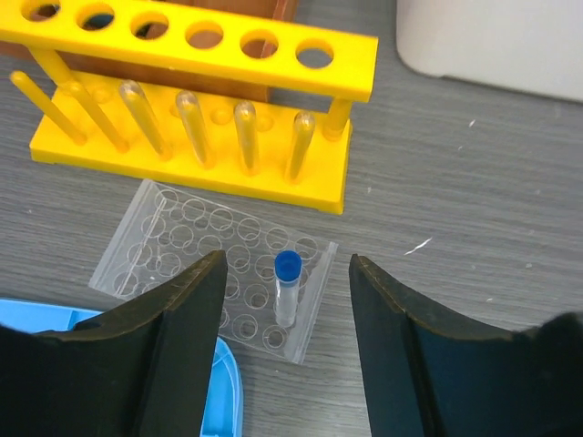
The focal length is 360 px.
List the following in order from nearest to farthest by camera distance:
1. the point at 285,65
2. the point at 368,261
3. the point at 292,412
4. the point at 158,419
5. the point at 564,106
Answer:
the point at 158,419
the point at 368,261
the point at 285,65
the point at 292,412
the point at 564,106

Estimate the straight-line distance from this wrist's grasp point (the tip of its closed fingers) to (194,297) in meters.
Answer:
0.055

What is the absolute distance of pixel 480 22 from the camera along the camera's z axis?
25.3cm

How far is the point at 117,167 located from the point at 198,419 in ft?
0.678

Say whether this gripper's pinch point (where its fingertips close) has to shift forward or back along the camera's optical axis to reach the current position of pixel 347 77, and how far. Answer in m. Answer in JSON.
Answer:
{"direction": "forward", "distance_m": 0.044}

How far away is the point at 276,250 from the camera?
25.5 centimetres

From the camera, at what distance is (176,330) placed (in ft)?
0.283

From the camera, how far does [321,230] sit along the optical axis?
262 mm

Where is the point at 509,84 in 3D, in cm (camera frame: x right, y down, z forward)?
(18.7, -11.7, 30.3)

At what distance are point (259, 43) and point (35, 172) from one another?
0.636 feet

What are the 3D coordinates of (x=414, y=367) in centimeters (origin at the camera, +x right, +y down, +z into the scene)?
(2.5, 3.0, 7.3)

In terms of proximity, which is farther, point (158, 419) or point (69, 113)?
point (69, 113)

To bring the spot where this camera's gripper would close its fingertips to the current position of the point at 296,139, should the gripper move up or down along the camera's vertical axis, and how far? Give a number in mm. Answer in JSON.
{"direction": "up", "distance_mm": 63}

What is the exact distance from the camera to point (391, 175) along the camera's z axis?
280mm

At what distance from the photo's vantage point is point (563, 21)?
24.0 centimetres

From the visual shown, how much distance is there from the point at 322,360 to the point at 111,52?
223mm

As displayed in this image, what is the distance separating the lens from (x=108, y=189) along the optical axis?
0.263m

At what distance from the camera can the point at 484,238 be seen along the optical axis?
0.874 ft

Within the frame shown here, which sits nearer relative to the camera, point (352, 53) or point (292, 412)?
point (352, 53)

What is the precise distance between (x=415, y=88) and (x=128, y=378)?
31.6cm

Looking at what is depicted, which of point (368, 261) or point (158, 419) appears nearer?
point (158, 419)

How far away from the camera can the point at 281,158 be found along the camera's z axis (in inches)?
10.33

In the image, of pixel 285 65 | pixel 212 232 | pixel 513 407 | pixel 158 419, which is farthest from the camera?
pixel 212 232

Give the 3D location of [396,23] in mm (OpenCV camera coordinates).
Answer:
(95, -178, 320)

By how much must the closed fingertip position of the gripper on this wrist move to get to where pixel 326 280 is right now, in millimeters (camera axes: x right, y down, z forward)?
(27, 25, 100)

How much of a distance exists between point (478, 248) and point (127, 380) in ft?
0.863

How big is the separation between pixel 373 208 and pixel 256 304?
0.366 feet
